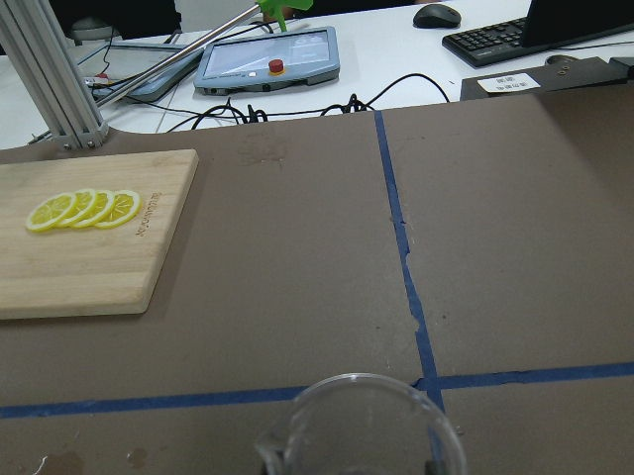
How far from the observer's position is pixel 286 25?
1136 mm

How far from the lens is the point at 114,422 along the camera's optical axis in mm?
340

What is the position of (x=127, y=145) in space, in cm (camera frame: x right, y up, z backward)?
(-25.4, 12.0, -60.9)

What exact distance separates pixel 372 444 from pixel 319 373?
0.073 meters

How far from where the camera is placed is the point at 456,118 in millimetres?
584

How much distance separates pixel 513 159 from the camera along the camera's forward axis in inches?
20.14

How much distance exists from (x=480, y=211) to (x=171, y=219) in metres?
0.316

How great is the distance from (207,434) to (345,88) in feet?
2.358

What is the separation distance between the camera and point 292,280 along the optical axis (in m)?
0.420

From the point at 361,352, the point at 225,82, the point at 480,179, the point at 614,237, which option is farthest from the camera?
the point at 225,82

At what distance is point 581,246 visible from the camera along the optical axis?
1.353 ft

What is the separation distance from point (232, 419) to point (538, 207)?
13.64 inches

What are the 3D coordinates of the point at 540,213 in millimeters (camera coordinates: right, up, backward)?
(217, 22, -448)

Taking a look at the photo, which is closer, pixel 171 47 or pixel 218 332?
pixel 218 332

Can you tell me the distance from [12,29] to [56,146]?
161mm

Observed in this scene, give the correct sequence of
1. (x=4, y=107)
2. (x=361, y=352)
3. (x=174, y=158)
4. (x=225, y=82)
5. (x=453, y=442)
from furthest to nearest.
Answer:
(x=4, y=107), (x=225, y=82), (x=174, y=158), (x=361, y=352), (x=453, y=442)

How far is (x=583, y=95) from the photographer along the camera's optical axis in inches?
23.23

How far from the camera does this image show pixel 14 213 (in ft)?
1.680

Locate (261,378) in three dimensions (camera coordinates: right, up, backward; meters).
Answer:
(-0.044, -0.110, -0.353)

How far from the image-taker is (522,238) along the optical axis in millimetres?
427

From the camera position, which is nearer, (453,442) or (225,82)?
(453,442)

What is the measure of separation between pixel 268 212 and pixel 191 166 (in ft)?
0.408

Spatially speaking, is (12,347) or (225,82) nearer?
(12,347)
